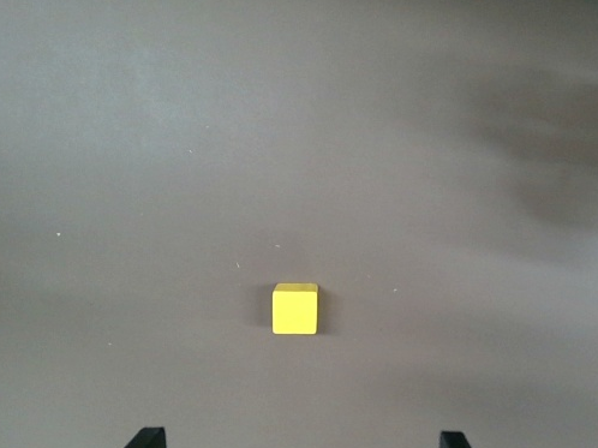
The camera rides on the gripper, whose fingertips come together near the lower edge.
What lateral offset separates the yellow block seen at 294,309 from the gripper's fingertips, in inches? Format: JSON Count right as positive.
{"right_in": -1.3}
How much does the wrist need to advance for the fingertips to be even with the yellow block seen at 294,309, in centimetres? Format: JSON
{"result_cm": 35.8}
